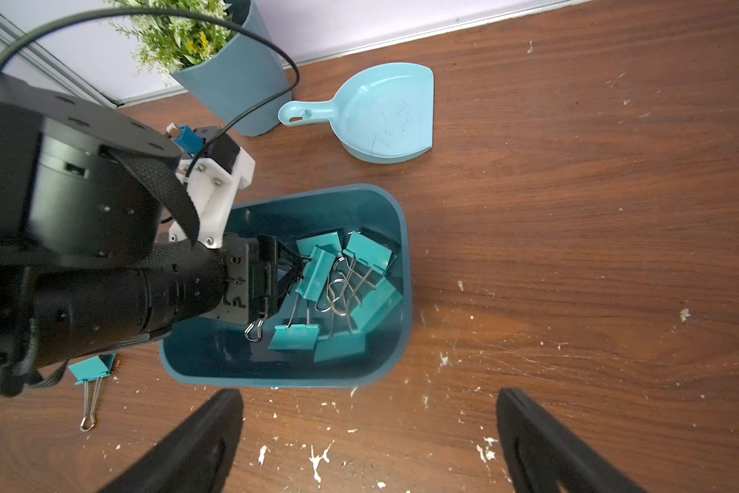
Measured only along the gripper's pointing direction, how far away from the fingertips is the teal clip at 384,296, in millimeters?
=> 161 mm
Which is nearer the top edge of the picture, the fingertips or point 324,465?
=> The fingertips
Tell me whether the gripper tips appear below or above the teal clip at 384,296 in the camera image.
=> Below
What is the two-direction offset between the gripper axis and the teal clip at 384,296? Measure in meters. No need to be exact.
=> Right: 0.03 m and down: 0.07 m
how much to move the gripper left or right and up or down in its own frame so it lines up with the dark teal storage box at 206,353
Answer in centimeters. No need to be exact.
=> Left: 16 cm and down: 14 cm
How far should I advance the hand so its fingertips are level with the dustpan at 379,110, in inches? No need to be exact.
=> 14 in
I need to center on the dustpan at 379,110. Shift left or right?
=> Right
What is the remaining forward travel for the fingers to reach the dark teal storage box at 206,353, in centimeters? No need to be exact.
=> 16 cm
